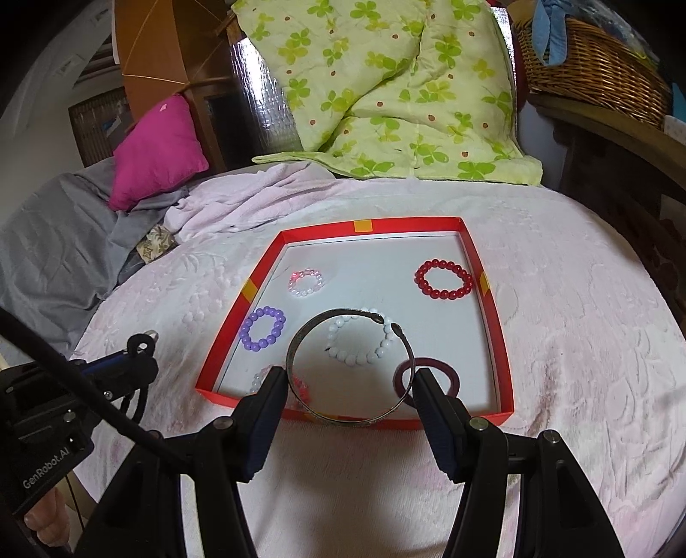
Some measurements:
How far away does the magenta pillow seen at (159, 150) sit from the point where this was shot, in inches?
Roughly 22.0 inches.
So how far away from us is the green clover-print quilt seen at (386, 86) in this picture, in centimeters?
It's roughly 60.3 centimeters from the lens.
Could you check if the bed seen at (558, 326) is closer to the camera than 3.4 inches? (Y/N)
N
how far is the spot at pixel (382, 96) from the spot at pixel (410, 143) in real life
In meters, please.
~0.195 meters
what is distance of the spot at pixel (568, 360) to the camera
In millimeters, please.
It's roughly 187 millimeters from the lens.
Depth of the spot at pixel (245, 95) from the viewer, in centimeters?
I'd say 73.8 centimeters.
